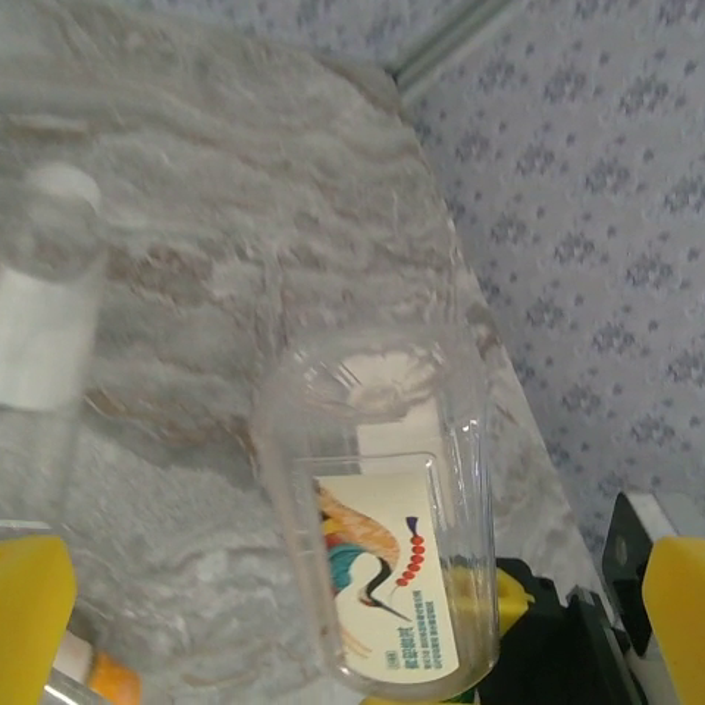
Assuming identical actual sizes, which would cover fewer pixels: the white cap at (65, 185) or the crane-labelled bottle at (387, 573)?
Answer: the white cap
An instruction says 'move ___ from the crane-labelled bottle at (387, 573) to reach the white cap at (65, 185)' in the camera's view. Which word would make it wrong, left or right?
Answer: right
A list sorted from nearest to farthest from the camera puts the crane-labelled bottle at (387, 573) before the white cap at (65, 185). Is that order correct or wrong?
Answer: correct
Suppose a hand presses on the camera-view right side of the white cap at (65, 185) and shoves it sideways; will the white cap at (65, 185) go toward the gripper or away from the gripper?
Answer: away from the gripper
